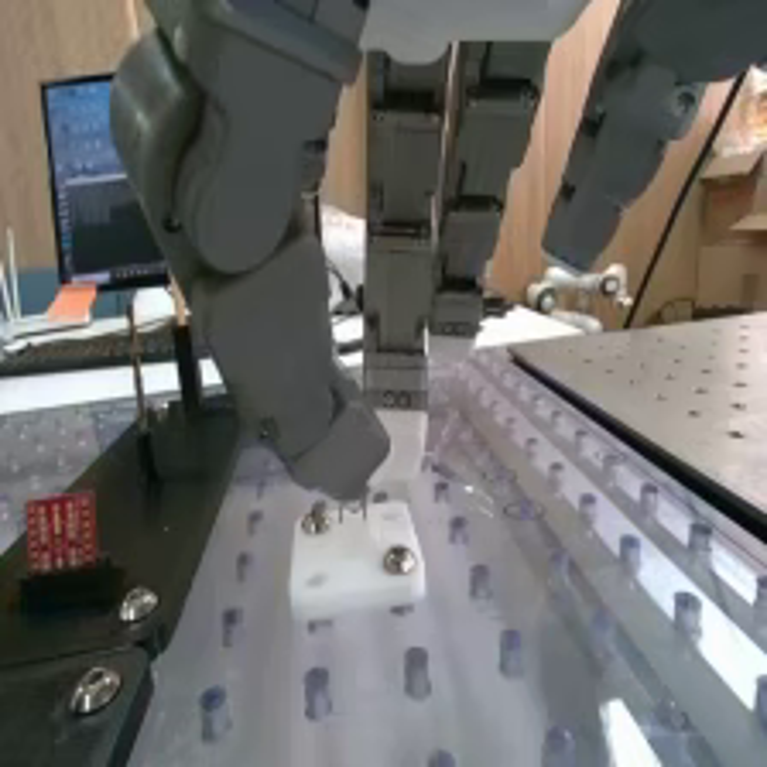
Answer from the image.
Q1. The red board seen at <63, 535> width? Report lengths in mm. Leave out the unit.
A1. 19

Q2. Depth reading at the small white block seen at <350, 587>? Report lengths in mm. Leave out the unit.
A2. 132

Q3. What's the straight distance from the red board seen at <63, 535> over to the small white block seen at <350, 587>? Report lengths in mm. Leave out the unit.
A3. 88

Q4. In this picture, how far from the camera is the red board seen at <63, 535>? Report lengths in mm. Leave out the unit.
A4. 140

